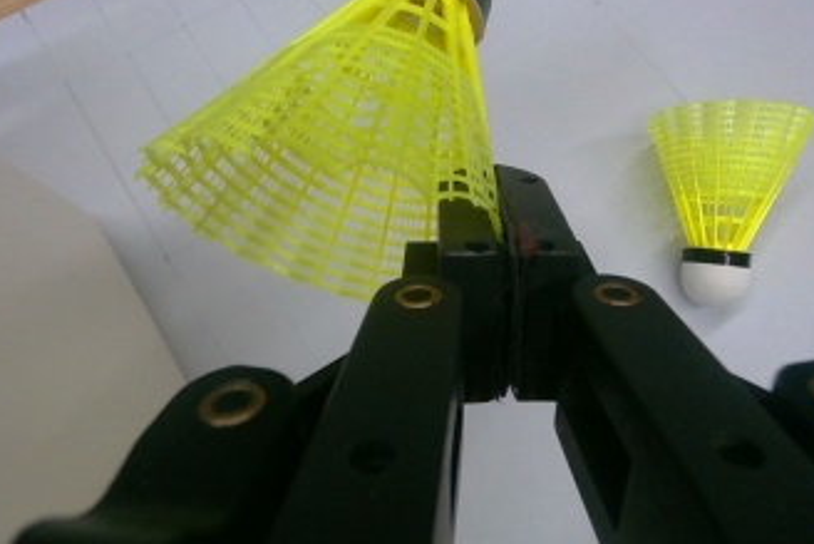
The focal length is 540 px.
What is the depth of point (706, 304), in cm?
22.3
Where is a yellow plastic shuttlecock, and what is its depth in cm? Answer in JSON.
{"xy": [730, 142], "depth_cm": 20.3}
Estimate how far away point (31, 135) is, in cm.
24.5
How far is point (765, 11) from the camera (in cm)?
28.2
